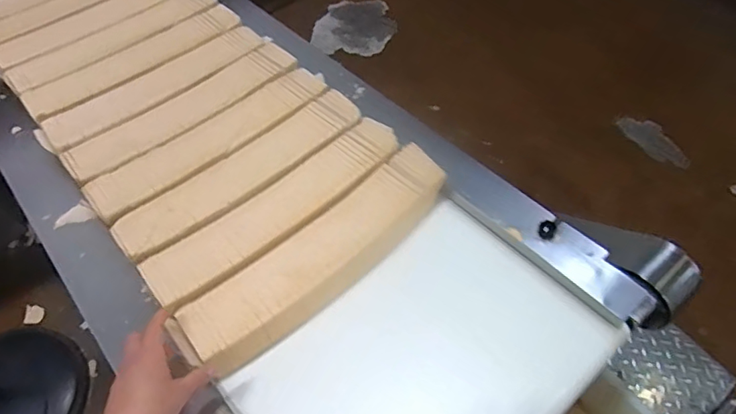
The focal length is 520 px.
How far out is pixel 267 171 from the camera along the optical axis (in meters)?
0.727

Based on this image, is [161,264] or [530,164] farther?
[530,164]

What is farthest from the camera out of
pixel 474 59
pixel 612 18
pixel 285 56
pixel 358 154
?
pixel 474 59

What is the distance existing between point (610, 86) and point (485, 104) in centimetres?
49.1

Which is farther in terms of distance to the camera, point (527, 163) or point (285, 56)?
point (527, 163)

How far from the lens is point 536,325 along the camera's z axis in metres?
0.647

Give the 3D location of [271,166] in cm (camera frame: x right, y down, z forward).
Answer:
(-13.8, -5.8, 73.2)

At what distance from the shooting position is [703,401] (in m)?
1.411

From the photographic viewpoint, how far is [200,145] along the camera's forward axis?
767mm

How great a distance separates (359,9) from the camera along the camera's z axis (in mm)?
2496

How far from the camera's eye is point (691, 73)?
6.874ft

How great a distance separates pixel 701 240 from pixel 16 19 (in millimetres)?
2233

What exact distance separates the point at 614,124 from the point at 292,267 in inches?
70.53

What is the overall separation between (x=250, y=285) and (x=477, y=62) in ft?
6.103

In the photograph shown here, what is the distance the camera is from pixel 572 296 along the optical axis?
65.4 cm

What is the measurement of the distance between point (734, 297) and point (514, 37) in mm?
1310

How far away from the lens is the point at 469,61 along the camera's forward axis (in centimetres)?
222.8

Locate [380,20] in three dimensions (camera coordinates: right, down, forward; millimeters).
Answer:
(60, -901, 2489)

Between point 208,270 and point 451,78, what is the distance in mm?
1814

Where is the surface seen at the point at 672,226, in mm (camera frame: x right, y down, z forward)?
(1117, 72, 1890)

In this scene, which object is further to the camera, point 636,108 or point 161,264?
point 636,108

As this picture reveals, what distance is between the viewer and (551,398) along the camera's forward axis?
593 mm

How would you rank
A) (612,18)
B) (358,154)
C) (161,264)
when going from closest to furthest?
(161,264) < (358,154) < (612,18)
